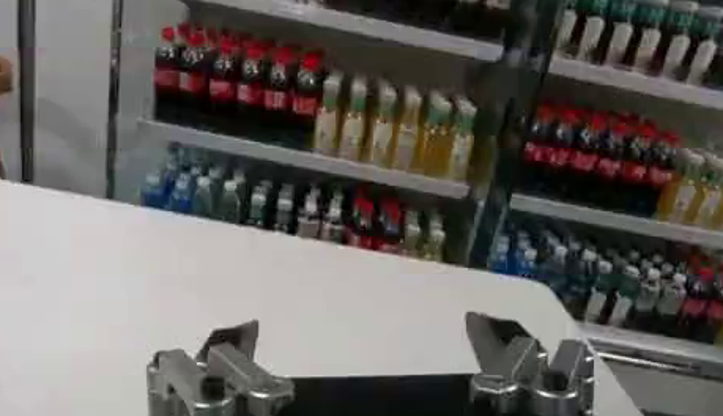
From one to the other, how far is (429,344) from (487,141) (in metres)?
0.913

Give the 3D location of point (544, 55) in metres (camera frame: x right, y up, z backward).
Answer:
(0.414, 0.343, -1.192)

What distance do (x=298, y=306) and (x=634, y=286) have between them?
4.200 ft

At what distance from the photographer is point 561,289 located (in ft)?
4.895

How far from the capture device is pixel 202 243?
0.600 meters

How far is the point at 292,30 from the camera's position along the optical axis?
1.603 metres

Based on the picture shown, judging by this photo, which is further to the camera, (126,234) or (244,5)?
(244,5)

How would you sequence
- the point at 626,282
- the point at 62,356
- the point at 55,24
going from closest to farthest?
the point at 62,356 < the point at 626,282 < the point at 55,24

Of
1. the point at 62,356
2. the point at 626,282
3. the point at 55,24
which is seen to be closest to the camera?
the point at 62,356

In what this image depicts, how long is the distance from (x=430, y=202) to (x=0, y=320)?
1.296m

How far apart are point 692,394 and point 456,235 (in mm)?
808

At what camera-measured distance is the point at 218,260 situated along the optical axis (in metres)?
0.569

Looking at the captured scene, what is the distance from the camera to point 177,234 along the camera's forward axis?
613 mm

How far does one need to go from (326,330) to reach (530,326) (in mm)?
233

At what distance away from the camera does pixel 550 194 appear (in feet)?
4.656

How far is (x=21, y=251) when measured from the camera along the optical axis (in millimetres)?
505

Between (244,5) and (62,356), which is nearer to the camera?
(62,356)

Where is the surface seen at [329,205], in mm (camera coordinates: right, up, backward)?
(-89, 6, -1473)

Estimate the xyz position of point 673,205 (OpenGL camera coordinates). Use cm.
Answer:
(84.9, 0.6, -142.3)

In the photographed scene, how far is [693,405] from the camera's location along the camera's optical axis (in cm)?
146.5

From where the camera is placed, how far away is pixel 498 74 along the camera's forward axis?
1338mm

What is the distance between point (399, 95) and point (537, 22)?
1.268 ft

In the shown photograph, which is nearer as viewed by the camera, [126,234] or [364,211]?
[126,234]
